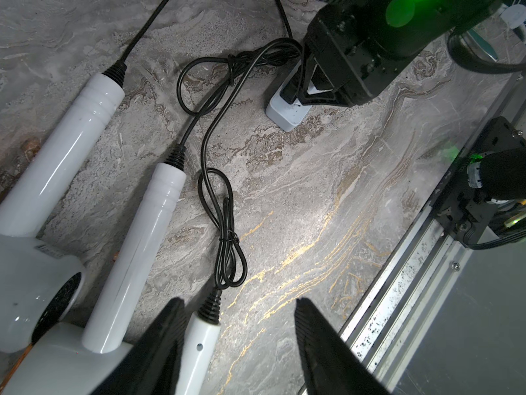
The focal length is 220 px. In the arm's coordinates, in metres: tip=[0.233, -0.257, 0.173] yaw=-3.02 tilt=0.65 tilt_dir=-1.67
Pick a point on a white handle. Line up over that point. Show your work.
White handle: pixel (103, 336)
Where the gripper would land: (219, 259)
Gap right in the picture ≈ -0.100 m
Gap up in the picture ≈ -0.053 m
Picture right, in the arm's axes = (cos(yaw), sin(yaw)) = (cos(-3.02), sin(-3.02)) = (-0.993, -0.121)
Picture up, in the arm's axes = (-sin(yaw), cos(yaw)) = (0.121, -0.993)
Move = gap right × picture right + gap up × picture up = -0.100 × (-0.993, -0.121) + (-0.053) × (0.121, -0.993) = (0.093, 0.065) m
Target = tip + move = (0.233, -0.257) + (0.093, 0.065) = (0.326, -0.192) m
Distance to move = √(0.093² + 0.065²) = 0.113 m
Lined up to begin with (within 0.02 m)? 0.113 ≥ 0.02, so no
